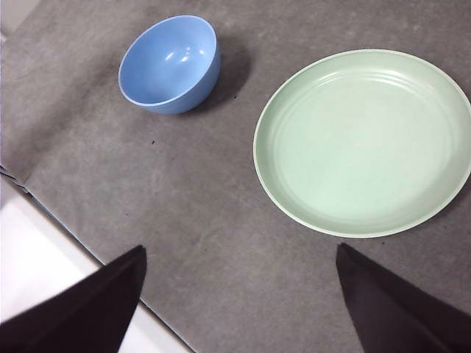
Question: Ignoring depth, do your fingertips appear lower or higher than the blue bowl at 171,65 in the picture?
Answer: lower

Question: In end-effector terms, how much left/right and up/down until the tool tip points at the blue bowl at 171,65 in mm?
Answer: 100 left; 46 up

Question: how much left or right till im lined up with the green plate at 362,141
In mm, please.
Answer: 122 right

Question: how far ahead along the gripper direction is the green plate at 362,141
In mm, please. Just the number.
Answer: 221

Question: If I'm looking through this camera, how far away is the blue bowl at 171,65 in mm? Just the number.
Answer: 473

